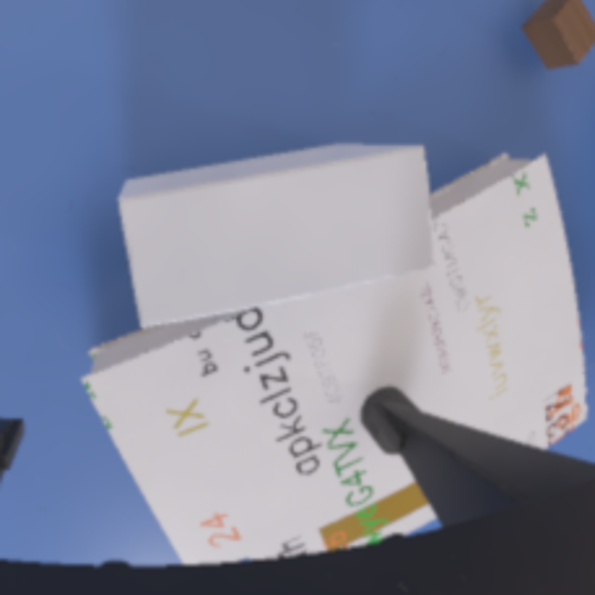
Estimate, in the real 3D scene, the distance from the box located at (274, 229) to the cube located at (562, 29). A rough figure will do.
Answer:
15 centimetres.
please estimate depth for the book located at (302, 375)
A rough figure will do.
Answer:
17 centimetres.
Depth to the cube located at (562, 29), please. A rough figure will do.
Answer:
18 centimetres.
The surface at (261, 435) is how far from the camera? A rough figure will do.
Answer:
18 centimetres.
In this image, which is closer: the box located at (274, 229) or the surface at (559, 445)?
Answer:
The box located at (274, 229).
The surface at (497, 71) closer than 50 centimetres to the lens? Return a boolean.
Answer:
True
